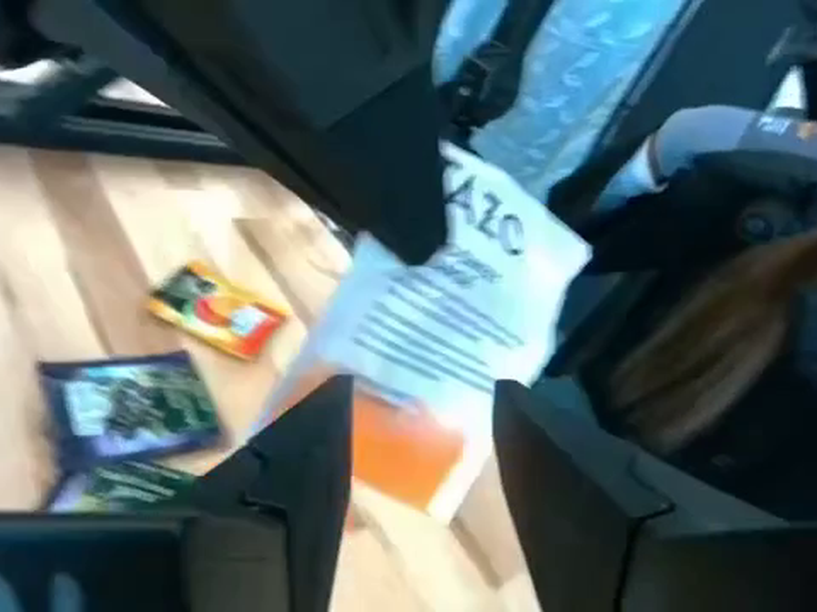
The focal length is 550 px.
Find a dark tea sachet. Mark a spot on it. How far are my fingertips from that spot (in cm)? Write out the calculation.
Where the fingertips would meet: at (436, 407), depth ≈ 11.0 cm
Dark tea sachet: at (130, 405), depth ≈ 27.4 cm
Forward = object depth - fingertip depth = 27.4 - 11.0 = 16.4 cm
Right of the fingertips ≈ -13.7 cm
Down from the fingertips ≈ 2.8 cm
Total distance = √(forward² + right² + down²) = √(16.4² + (-13.7)² + 2.8²) = 21.6 cm
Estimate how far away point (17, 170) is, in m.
0.390
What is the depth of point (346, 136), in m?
0.090
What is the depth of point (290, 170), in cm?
10.2
